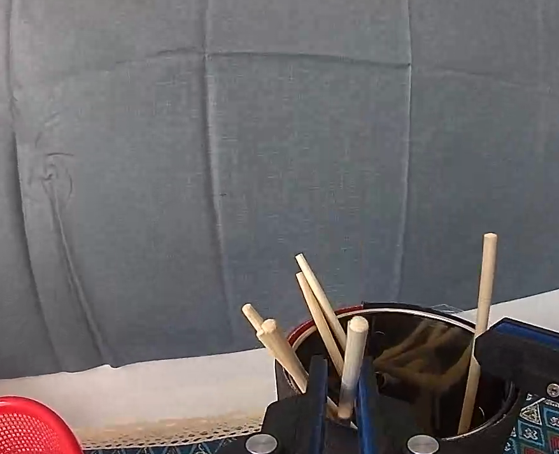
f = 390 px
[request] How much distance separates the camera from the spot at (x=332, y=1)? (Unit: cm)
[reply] approx. 34.1 centimetres
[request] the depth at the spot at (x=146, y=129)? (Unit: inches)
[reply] approx. 13.4 inches
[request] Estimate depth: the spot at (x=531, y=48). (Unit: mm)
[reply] approx. 392 millimetres
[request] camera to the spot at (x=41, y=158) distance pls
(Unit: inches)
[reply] approx. 12.8 inches
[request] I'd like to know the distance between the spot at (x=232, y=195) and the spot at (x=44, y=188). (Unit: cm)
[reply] approx. 19.0 centimetres
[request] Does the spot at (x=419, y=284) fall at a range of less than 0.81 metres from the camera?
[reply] yep
